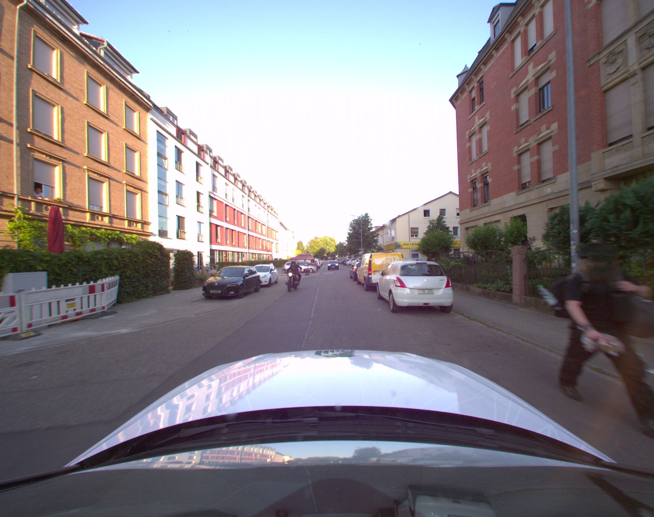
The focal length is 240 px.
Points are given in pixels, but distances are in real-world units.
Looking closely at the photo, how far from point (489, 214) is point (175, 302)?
19561mm

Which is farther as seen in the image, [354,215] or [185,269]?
[354,215]

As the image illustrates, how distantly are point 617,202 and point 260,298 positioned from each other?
10.9 metres

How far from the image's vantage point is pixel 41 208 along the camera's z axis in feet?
43.7

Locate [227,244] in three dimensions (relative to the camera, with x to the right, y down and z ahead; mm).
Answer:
(-15815, -1862, 37353)

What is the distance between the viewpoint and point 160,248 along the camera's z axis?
1213 cm

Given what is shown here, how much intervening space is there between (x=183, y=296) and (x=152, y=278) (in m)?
1.68

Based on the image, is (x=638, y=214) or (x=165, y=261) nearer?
(x=638, y=214)

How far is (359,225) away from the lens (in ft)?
139

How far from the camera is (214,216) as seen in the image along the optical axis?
109 feet

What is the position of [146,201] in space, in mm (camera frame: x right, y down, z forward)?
(-15813, -4699, 20952)

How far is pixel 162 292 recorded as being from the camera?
40.3 ft

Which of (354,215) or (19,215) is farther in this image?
(354,215)

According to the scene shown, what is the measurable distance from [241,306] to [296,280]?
509cm

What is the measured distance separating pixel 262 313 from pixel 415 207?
36.7 m

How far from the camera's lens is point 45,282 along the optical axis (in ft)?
22.9

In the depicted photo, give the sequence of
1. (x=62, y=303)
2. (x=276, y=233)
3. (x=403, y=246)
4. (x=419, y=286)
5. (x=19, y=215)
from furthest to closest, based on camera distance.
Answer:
(x=276, y=233)
(x=403, y=246)
(x=19, y=215)
(x=62, y=303)
(x=419, y=286)

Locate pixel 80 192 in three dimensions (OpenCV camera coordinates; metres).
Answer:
(-15.79, -3.99, 15.37)

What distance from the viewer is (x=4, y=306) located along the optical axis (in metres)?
5.43

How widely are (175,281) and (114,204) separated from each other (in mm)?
7418

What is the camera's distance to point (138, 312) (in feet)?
27.0

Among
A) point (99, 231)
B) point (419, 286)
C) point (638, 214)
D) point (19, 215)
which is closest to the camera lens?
point (638, 214)

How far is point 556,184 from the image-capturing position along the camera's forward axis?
12.3m
